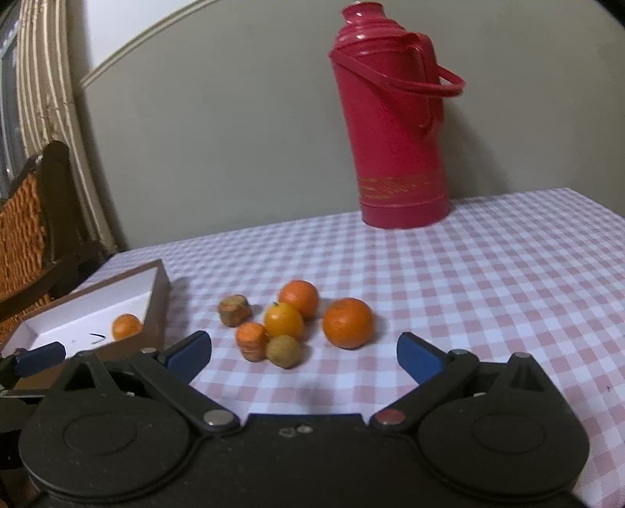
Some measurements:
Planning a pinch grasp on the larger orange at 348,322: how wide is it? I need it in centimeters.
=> About 4.2 cm
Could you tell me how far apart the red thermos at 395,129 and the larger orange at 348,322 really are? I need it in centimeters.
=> About 28.3 cm
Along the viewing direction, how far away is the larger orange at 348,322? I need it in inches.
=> About 8.3 in
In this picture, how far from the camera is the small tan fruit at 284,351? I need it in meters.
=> About 0.210 m
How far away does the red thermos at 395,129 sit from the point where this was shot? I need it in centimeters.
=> About 35.5 cm
